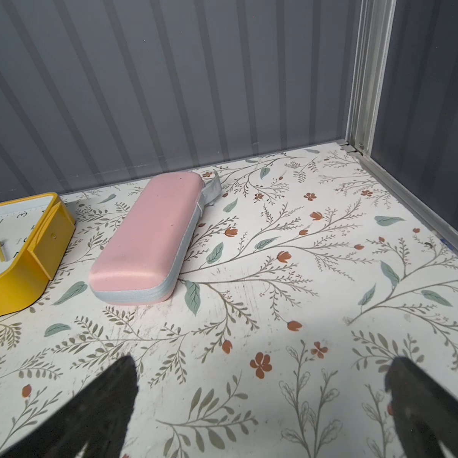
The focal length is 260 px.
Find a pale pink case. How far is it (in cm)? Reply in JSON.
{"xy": [136, 269], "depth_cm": 22.4}
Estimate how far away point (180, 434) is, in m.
0.169
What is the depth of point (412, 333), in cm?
20.9
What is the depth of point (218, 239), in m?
0.309
